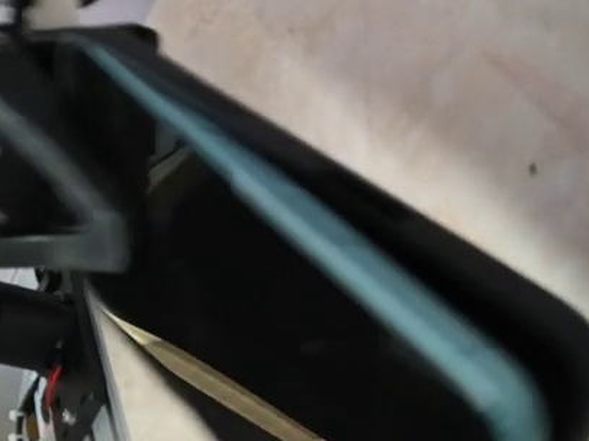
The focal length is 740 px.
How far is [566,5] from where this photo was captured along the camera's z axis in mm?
251

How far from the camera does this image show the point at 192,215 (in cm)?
16.3

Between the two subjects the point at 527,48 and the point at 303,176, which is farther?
the point at 527,48

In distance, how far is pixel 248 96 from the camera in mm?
434

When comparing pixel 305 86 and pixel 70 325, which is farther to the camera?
pixel 70 325

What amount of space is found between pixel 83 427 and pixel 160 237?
366 mm

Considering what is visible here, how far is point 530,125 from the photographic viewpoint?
25.4cm

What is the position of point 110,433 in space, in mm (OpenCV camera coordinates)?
(-120, 140, 467)

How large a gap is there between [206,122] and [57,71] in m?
0.078

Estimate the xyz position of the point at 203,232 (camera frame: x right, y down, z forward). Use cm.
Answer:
(-2.0, 0.3, 15.9)

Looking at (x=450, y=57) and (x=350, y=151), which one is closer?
(x=450, y=57)

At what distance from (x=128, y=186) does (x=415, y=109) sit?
16.4cm

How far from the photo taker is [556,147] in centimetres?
24.1

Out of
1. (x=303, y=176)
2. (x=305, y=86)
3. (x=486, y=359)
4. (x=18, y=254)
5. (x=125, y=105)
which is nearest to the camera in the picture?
(x=486, y=359)

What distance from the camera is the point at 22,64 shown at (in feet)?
0.646

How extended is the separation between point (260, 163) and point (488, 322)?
5.0 centimetres

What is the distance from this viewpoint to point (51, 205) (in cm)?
21.6

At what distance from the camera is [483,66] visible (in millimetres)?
280

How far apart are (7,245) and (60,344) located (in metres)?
0.361

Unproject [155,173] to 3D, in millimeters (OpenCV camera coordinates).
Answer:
(-33, -11, 175)

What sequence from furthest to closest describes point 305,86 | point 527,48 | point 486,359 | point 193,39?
point 193,39 → point 305,86 → point 527,48 → point 486,359

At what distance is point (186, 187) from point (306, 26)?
0.844ft

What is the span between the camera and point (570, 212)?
231 millimetres
